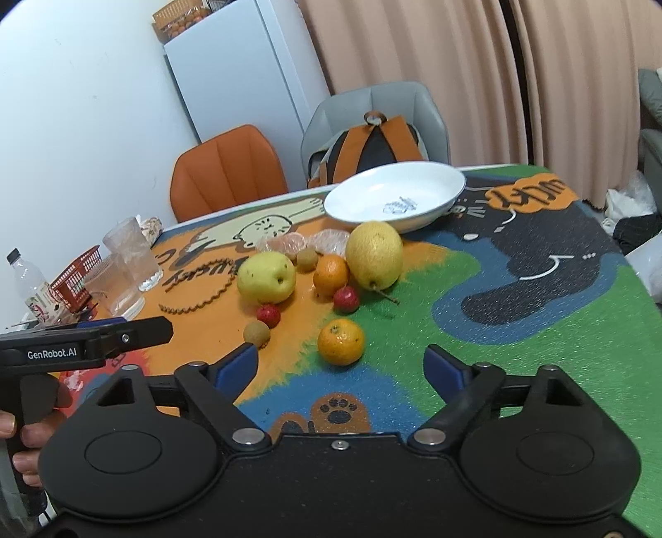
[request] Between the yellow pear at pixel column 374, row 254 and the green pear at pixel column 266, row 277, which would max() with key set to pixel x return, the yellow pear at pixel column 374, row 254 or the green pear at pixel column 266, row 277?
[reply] the yellow pear
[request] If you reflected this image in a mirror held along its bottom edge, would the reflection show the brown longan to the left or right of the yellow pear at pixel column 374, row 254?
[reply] left
